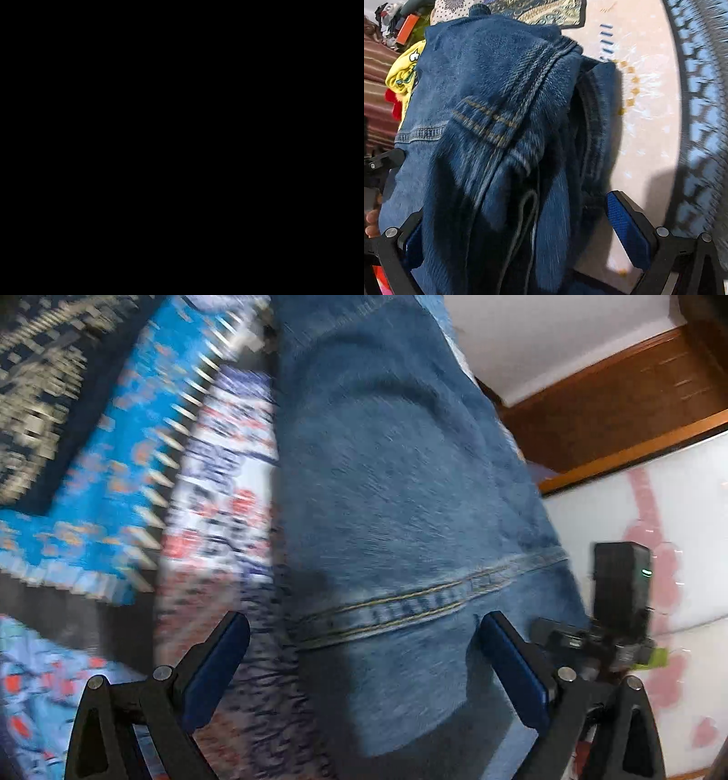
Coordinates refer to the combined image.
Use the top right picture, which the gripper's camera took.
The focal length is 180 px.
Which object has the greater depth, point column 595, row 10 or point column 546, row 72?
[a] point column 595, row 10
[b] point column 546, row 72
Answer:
a
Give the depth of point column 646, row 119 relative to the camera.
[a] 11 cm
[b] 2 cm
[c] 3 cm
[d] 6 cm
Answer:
a
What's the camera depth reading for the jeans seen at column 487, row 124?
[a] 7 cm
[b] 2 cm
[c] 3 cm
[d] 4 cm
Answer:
a
